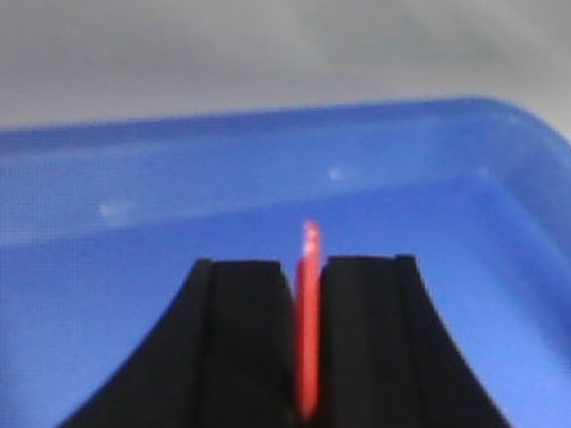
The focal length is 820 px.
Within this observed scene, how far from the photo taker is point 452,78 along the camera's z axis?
43.0cm

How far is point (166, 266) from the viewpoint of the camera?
0.275m

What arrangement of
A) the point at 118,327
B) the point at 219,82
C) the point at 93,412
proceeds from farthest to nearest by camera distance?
the point at 219,82, the point at 118,327, the point at 93,412

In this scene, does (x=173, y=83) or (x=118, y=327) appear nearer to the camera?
(x=118, y=327)

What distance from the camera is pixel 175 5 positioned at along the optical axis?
385 mm

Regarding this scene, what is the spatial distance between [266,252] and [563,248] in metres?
0.138

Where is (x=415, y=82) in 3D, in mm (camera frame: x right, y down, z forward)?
(67, -67, 413)

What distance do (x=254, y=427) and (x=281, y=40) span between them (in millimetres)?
329

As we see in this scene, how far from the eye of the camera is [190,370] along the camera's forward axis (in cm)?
8.8

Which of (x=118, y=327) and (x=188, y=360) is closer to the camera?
(x=188, y=360)

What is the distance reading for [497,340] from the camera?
0.306m

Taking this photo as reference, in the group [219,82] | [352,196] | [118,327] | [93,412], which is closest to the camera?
[93,412]

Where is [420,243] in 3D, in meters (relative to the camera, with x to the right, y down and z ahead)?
(0.053, 0.011, 0.326)

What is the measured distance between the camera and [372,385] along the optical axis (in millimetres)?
88

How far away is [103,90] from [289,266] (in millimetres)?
107

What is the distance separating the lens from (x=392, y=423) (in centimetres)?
8.2

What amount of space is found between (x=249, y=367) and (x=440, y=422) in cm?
2.2

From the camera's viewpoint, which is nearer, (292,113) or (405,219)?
(292,113)

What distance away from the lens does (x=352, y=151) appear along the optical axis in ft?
1.064

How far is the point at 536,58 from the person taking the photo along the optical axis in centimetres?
48.3

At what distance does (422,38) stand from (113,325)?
0.873 ft

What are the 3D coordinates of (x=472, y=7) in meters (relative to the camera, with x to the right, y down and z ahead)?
(0.117, -0.128, 0.498)

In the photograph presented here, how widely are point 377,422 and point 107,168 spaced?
0.652 ft
